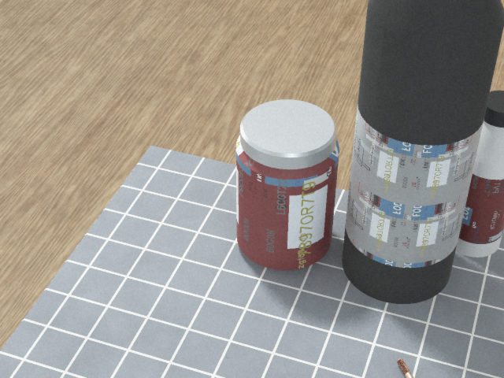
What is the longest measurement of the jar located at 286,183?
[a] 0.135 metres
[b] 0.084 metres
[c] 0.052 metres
[a]
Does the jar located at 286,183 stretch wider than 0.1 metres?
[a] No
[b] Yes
[a]
